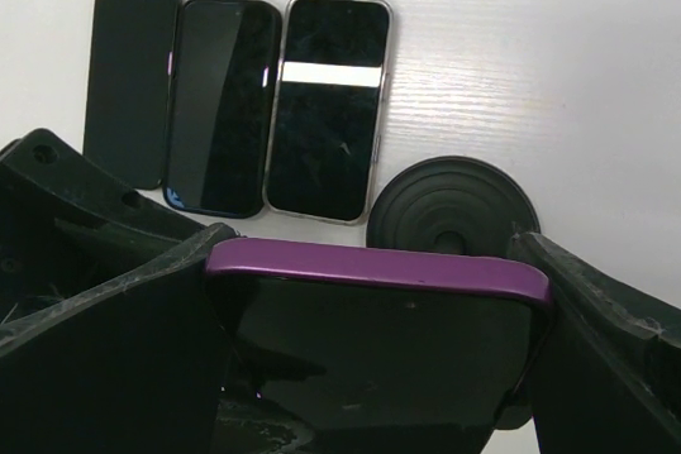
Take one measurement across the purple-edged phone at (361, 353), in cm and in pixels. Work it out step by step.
Real span ≈ 6.4 cm
Endpoints: (234, 343), (526, 367)
Span in pixels = √((526 − 234)² + (367 − 343)²) = 293 px
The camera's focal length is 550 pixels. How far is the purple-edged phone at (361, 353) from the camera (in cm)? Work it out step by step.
Depth = focal length × real span ÷ span in pixels = 550 × 6.4 ÷ 293 = 12.0 cm
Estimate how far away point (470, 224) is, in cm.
35.1
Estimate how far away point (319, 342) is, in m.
0.117
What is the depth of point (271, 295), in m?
0.106
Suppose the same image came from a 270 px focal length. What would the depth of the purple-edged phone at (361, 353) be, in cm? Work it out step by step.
Depth = focal length × real span ÷ span in pixels = 270 × 6.4 ÷ 293 = 5.9 cm
